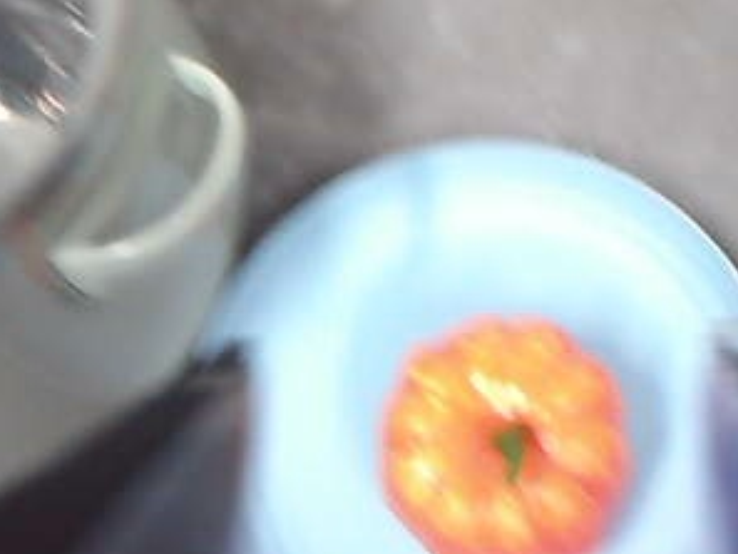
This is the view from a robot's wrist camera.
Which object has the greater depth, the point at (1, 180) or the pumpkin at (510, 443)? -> the point at (1, 180)
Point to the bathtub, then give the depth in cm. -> bathtub not visible
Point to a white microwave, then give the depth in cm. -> not in frame
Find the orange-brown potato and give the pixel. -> not in frame
